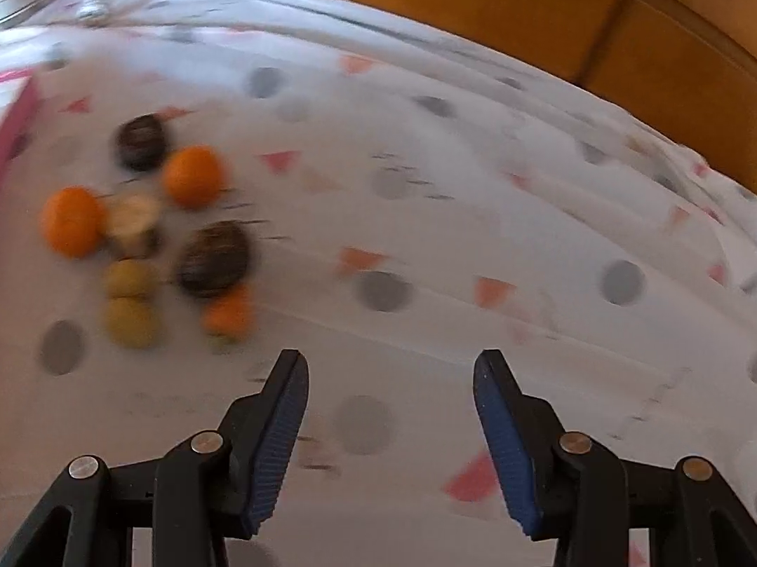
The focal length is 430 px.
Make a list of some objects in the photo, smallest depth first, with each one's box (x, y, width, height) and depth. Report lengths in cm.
- orange fruit: [41, 186, 65, 72], 18.9 cm
- orange fruit: [201, 284, 52, 60], 19.9 cm
- orange fruit: [162, 146, 64, 64], 22.8 cm

